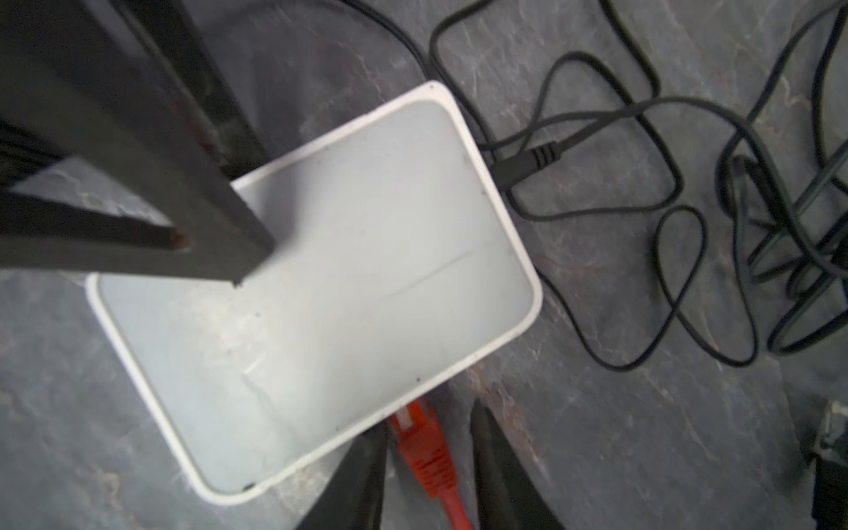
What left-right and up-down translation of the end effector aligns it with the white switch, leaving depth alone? Needs 0.027 meters to the left and 0.046 meters up to point at the white switch.
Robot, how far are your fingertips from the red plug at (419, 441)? Looks like 0.006 meters.
